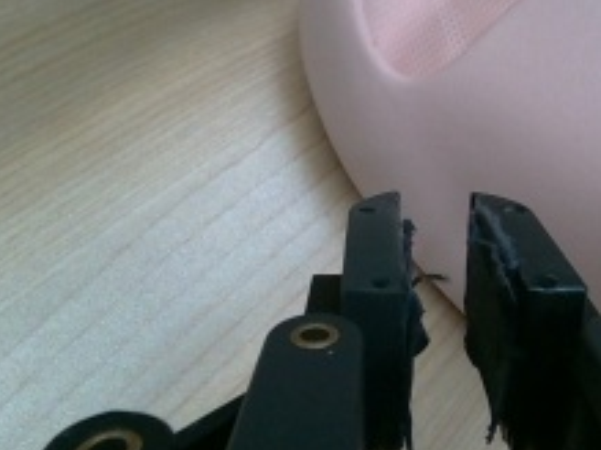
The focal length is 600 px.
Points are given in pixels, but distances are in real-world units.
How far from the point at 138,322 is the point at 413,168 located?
0.242ft

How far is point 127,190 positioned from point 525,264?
4.27 inches

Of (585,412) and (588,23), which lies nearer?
(585,412)

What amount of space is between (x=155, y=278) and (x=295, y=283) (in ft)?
0.112

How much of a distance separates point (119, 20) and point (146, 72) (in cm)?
1.8

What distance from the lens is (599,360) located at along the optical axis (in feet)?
0.215

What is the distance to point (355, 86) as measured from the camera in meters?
0.149

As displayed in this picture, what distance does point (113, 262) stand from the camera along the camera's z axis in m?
0.150

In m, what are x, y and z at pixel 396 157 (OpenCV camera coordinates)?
(0.023, -0.016, 0.140)

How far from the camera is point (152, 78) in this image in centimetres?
17.0

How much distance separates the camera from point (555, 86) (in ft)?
0.408

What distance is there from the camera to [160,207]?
0.157 meters

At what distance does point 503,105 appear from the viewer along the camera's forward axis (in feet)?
0.420

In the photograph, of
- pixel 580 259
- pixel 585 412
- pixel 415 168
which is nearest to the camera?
pixel 585 412

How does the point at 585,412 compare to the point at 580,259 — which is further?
the point at 580,259

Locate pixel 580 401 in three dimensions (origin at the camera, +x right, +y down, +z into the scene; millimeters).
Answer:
(37, 23, 74)

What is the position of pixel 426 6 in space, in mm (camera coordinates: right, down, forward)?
(37, -63, 168)

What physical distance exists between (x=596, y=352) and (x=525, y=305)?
11mm

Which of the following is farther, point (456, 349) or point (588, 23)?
point (456, 349)

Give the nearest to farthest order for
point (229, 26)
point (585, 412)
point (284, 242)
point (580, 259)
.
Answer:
1. point (585, 412)
2. point (580, 259)
3. point (284, 242)
4. point (229, 26)

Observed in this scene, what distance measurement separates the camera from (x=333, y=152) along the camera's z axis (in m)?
0.171

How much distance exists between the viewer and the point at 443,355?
154mm

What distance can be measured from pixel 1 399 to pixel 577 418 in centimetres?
11.8
